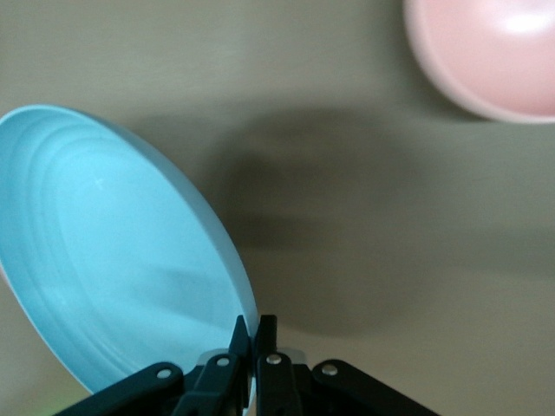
In this image, the depth of the point at (x=522, y=44) is roughly 0.194 m.
From the look of it, the brown tabletop seen at (x=390, y=225) is 0.261 m from the camera.
In camera coordinates, the round pink bowl seen at (x=486, y=52) has a depth of 0.197 m.
The image puts the point at (x=494, y=139) at a depth of 0.222 m.
Along the camera's viewing axis, the point at (x=51, y=49) is 0.310 m out.
The camera's distance to the point at (x=21, y=68) comes out to 0.328 m.
